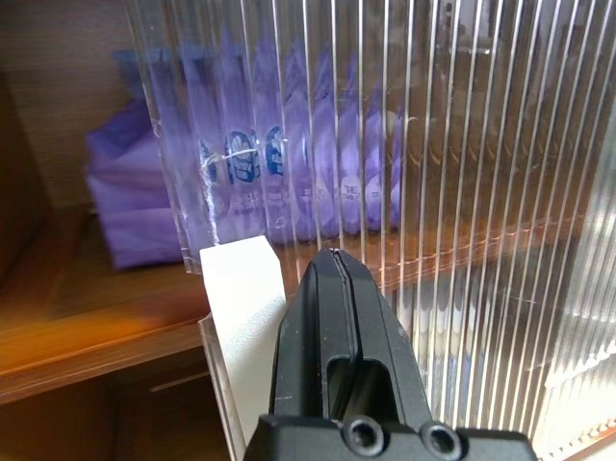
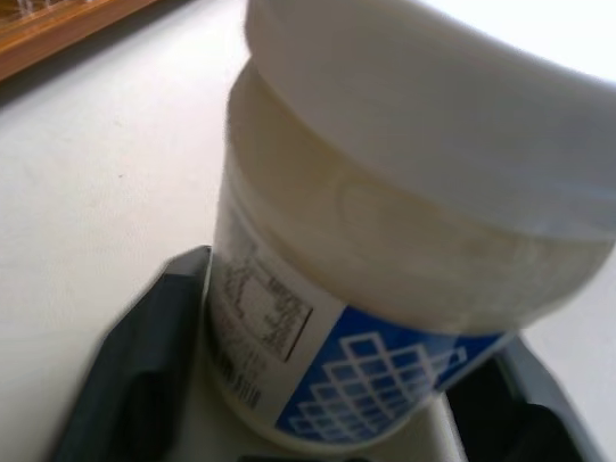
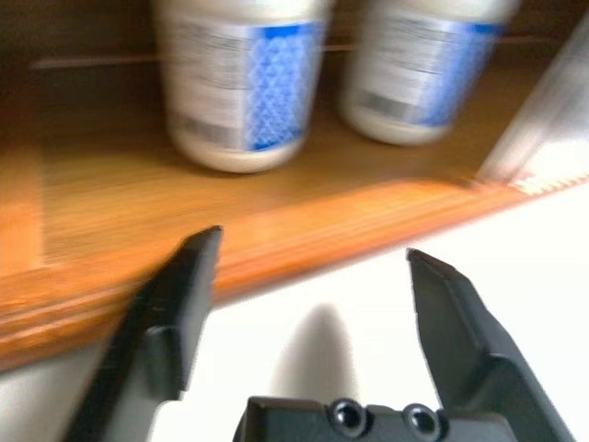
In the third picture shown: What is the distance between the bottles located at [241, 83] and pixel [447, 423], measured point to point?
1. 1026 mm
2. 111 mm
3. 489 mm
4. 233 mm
2. 111 mm

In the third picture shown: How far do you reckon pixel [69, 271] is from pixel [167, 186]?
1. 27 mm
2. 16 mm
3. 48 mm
3. 48 mm

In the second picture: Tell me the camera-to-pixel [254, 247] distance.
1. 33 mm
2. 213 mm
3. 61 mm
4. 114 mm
3. 61 mm

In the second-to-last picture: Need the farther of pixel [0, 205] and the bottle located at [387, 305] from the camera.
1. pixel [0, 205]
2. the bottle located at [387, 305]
1. pixel [0, 205]

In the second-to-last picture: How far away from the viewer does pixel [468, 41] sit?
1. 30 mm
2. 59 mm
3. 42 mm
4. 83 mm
3. 42 mm

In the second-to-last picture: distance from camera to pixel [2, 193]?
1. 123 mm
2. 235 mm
1. 123 mm

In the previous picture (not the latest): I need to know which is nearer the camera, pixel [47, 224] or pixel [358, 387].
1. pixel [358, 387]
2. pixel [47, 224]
1. pixel [358, 387]

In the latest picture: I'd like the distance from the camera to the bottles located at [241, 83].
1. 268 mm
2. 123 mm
2. 123 mm

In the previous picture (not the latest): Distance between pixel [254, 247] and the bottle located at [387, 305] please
19 mm

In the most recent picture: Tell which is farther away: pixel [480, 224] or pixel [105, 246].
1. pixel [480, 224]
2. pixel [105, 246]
1. pixel [480, 224]

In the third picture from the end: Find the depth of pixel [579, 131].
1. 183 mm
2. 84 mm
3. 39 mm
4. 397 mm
1. 183 mm

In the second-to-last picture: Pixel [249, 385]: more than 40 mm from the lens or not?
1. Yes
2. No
1. Yes

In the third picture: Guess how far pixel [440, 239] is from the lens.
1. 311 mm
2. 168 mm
2. 168 mm

